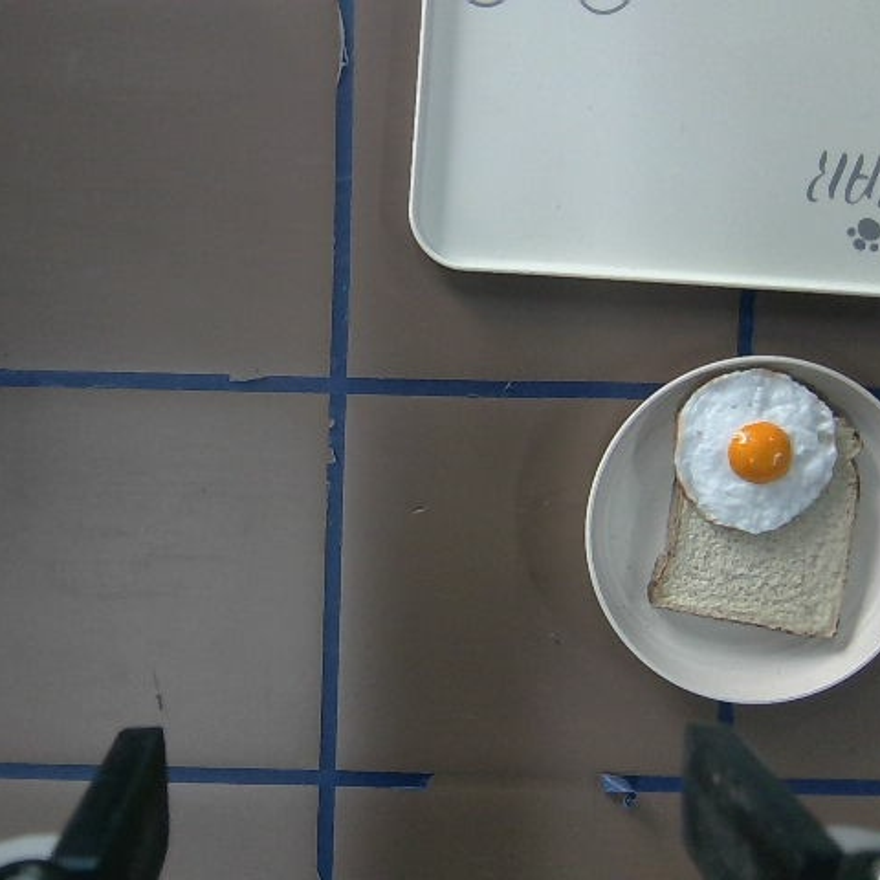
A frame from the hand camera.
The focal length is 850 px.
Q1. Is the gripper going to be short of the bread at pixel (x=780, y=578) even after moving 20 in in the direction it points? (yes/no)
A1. no

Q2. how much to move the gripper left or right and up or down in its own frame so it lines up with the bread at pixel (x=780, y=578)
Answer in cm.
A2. Shift 23.7 cm right and 5.7 cm down.

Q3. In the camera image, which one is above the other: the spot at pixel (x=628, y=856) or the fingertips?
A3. In the camera image, the fingertips are above the spot at pixel (x=628, y=856).

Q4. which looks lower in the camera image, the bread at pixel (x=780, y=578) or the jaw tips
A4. In the camera image, the jaw tips appear lower than the bread at pixel (x=780, y=578).

